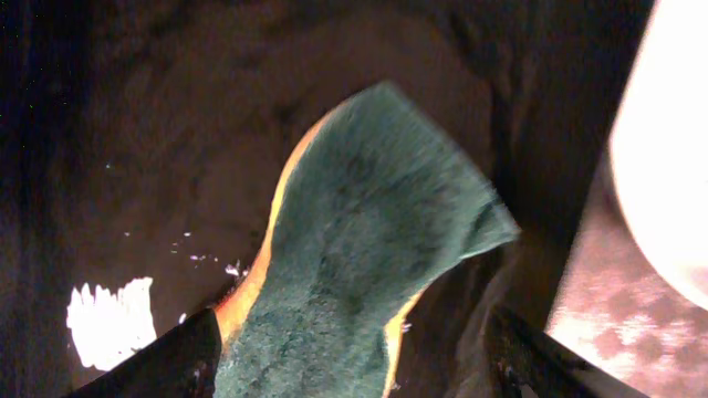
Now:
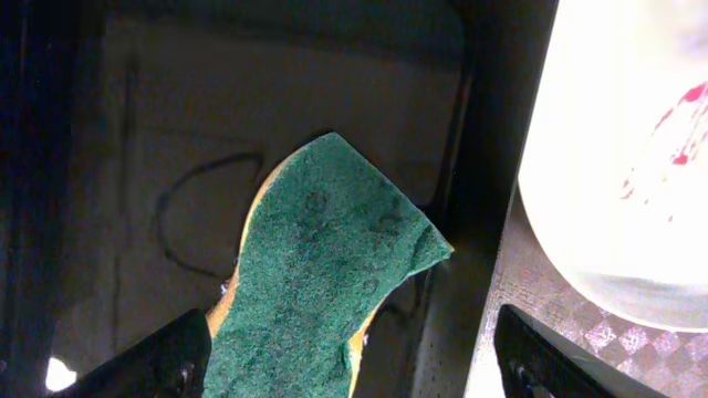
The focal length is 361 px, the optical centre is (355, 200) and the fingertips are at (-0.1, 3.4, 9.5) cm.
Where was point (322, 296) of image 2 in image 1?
[363, 278]
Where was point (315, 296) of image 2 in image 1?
[355, 278]
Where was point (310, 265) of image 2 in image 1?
[351, 241]
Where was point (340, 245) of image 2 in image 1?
[386, 220]
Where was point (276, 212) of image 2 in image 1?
[314, 179]
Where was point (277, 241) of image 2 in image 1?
[314, 212]
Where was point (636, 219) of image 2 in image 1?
out of view
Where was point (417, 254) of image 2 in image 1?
[474, 235]
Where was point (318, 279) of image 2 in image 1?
[359, 257]
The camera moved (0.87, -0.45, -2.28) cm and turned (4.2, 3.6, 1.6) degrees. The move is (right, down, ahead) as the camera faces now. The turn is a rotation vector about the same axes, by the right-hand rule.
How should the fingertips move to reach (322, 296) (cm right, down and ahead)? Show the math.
Match in image 1: (363, 278)
Lens distortion: small
Without the rotation = (363, 278) rotated by (-4.2, -3.6, -1.6) degrees = (343, 306)
Parallax in x = 343 - 322 = 21 px
Pixels from centre = 343 - 355 = -12 px
Depth = (focal length · move right - pixels from centre · move ahead) / parallax = (361 · 0.87 - (-12) · (-2.28)) / 21 = (314.07 - 27.36) / 21 = 286.71 / 21 = 13.7 cm
Right of the camera = (x - centre x) · depth / focal length = (322 - 355) · 13.7 / 361 = -1.3 cm
Down from the camera = (y - centre y) · depth / focal length = (296 - 200) · 13.7 / 361 = 3.6 cm
Offset = (right, down, depth) - fingertips = (-1.3, 3.6, 13.7) - (-0.1, 3.4, 9.5) = (-1.2, 0.2, 4.2) cm
Between the fingers? no
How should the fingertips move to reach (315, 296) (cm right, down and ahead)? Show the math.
Match in image 1: (355, 278)
Lens distortion: small
Without the rotation = (355, 278) rotated by (-4.2, -3.6, -1.6) degrees = (335, 307)
Parallax in x = 335 - 315 = 20 px
Pixels from centre = 335 - 355 = -20 px
Depth = (focal length · move right - pixels from centre · move ahead) / parallax = (361 · 0.87 - (-20) · (-2.28)) / 20 = (314.07 - 45.6) / 20 = 268.47 / 20 = 13.4 cm
Right of the camera = (x - centre x) · depth / focal length = (315 - 355) · 13.4 / 361 = -1.5 cm
Down from the camera = (y - centre y) · depth / focal length = (296 - 200) · 13.4 / 361 = 3.6 cm
Offset = (right, down, depth) - fingertips = (-1.5, 3.6, 13.4) - (-0.1, 3.4, 9.5) = (-1.4, 0.2, 3.9) cm
Between the fingers? no
